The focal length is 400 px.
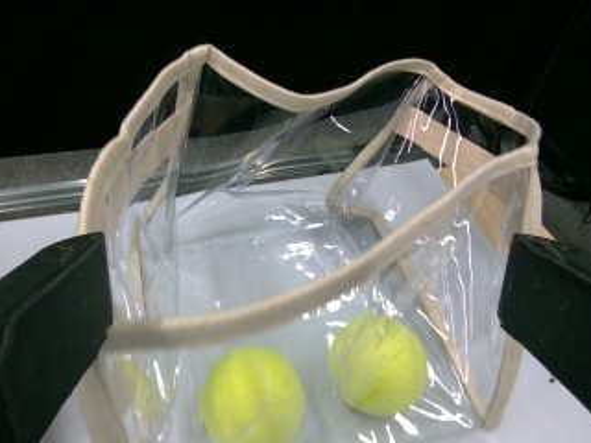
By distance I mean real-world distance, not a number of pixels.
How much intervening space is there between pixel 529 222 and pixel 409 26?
1168 millimetres

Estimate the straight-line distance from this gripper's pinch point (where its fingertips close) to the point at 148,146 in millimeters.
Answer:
143

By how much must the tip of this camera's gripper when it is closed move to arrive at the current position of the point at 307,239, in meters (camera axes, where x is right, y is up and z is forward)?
(0.009, -0.009, 0.280)

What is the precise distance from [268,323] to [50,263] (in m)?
0.057

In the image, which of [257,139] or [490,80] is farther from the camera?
[490,80]

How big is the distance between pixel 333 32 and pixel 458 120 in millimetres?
944

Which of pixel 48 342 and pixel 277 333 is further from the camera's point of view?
pixel 277 333

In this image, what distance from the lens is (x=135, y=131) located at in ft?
0.560

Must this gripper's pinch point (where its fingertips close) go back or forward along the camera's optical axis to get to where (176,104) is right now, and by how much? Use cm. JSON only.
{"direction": "forward", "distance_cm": 12.7}

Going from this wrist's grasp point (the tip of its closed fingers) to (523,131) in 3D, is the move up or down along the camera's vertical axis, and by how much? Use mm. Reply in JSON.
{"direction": "up", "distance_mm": 71}

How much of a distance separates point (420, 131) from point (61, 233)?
334mm

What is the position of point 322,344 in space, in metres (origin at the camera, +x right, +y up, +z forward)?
(0.021, -0.099, 0.325)

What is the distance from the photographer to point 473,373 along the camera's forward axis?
1.048 ft

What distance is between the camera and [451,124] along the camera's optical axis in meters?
0.338

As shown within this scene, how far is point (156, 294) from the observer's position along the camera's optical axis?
1.093 feet

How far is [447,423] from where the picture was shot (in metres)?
0.297

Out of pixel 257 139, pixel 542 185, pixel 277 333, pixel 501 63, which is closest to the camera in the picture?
pixel 257 139

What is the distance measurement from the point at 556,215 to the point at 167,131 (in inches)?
59.15

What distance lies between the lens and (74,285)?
70mm

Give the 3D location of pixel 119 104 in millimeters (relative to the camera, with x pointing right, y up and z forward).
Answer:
(-517, 344, 1140)

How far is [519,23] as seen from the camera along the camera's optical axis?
1.193 metres

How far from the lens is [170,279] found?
0.346 meters

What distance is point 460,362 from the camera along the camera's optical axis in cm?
32.4

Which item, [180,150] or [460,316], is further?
[460,316]

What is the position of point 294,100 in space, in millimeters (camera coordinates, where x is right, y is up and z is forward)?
(-1, 70, 233)

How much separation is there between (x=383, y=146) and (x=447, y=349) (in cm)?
17.8

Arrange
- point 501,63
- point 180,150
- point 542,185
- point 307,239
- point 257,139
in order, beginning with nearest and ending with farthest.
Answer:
point 180,150 < point 257,139 < point 307,239 < point 501,63 < point 542,185
